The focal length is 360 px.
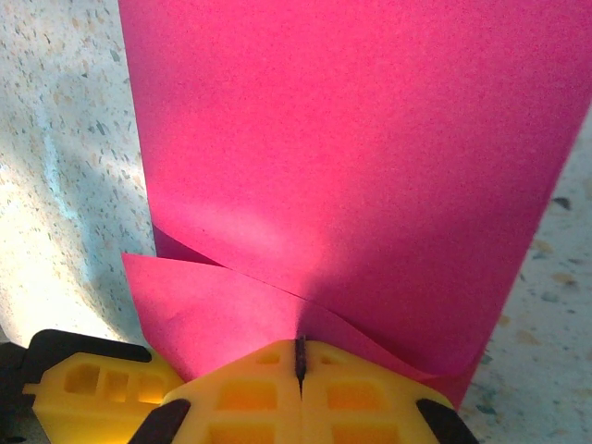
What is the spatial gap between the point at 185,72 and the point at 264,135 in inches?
1.05

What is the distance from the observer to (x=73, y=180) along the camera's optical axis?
142 mm

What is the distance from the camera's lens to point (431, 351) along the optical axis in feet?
0.234

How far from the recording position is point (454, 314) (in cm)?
6.6

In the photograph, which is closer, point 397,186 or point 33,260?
point 397,186

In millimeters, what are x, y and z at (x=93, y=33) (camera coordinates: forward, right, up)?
(101, -57, 54)

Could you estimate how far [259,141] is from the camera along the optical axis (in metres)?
0.078

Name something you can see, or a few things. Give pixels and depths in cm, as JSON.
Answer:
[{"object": "sheet", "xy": [351, 156], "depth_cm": 6.7}]

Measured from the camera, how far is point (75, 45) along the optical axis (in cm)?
10.9

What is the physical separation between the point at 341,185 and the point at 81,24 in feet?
0.304

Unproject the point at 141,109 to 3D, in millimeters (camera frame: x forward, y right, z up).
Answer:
(100, -43, 32)

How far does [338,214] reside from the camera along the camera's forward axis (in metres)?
0.073

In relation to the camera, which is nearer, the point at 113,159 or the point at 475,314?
the point at 475,314

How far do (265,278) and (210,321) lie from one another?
1.28 inches

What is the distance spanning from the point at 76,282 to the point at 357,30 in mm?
182

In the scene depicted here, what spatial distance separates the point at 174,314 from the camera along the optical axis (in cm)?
12.5

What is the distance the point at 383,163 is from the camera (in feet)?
0.209

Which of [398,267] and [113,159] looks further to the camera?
[113,159]
